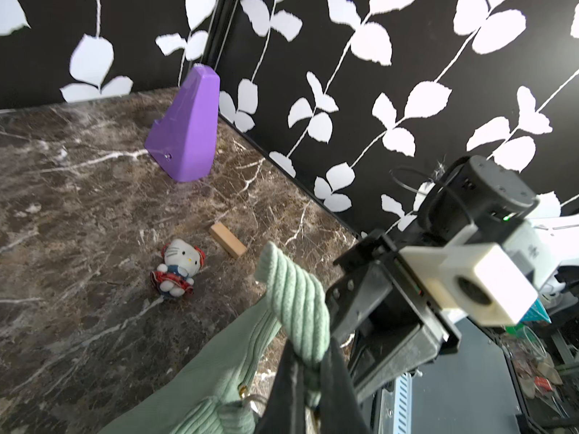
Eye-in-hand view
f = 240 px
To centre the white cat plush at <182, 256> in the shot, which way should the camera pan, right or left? Left
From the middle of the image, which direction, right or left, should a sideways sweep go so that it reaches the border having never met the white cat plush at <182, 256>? Right
